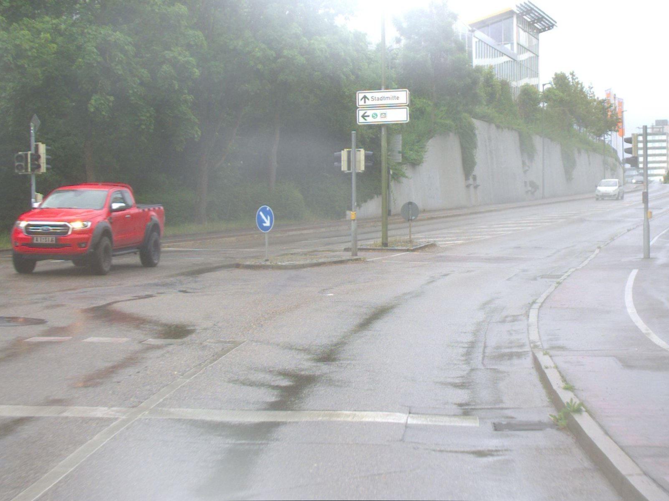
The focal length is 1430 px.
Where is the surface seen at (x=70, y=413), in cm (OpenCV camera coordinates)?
(-203, 125, 1100)

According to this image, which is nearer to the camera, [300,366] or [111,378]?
[111,378]

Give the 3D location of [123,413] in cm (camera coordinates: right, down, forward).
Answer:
(-165, 127, 1118)

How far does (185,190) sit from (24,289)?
97.2ft

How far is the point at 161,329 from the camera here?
18751 millimetres

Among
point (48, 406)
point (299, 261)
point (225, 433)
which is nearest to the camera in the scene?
point (225, 433)

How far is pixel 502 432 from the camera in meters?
10.5

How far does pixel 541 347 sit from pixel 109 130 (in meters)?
34.1

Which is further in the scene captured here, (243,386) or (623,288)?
(623,288)

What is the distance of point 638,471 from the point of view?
8.17m

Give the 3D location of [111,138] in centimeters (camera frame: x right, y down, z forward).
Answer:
(-777, -388, 4998)

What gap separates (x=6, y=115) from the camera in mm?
50146

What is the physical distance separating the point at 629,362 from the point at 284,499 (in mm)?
7155

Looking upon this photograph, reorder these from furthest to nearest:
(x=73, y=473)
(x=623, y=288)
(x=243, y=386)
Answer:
(x=623, y=288) → (x=243, y=386) → (x=73, y=473)

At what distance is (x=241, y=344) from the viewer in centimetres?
1724

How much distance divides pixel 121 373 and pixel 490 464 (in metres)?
5.82

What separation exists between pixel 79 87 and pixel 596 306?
2689cm

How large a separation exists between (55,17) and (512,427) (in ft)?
128

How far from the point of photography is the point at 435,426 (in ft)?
35.0

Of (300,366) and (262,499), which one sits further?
(300,366)

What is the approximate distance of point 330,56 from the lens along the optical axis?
49906 millimetres

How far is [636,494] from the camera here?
766 centimetres

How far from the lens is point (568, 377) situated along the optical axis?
507 inches
